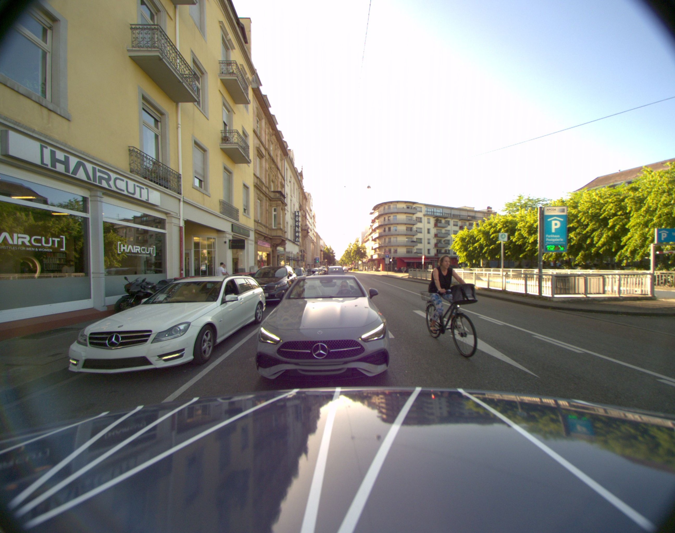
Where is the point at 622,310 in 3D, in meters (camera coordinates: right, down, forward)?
(9.69, 1.41, 8.10)

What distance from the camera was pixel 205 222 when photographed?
1203 cm

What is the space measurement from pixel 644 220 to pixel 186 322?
916 inches

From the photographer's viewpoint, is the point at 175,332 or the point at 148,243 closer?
the point at 175,332

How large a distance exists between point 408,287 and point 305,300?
13.9m

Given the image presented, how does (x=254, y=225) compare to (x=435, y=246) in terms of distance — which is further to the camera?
(x=435, y=246)

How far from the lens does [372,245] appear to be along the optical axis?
247 feet

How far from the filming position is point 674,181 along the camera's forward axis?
41.9 feet

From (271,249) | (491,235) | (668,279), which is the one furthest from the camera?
(491,235)

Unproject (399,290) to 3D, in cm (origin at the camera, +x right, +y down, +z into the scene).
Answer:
(408, 140, 1598)

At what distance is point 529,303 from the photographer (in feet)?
33.0

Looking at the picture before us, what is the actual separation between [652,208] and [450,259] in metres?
57.0

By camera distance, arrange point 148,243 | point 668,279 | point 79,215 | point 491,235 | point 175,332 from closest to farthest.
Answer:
point 175,332 → point 79,215 → point 148,243 → point 668,279 → point 491,235

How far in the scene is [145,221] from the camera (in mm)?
10360

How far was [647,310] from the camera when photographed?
7.98 metres

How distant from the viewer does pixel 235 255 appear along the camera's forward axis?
18683 millimetres

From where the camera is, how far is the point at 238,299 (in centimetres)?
561

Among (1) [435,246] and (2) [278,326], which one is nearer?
(2) [278,326]

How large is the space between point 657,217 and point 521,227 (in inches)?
452

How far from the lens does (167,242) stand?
956cm

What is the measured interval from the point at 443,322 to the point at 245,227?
15760mm

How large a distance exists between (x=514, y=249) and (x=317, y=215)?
61.5 m

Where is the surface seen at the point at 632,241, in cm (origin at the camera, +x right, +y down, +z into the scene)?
(1833, -174, 1479)
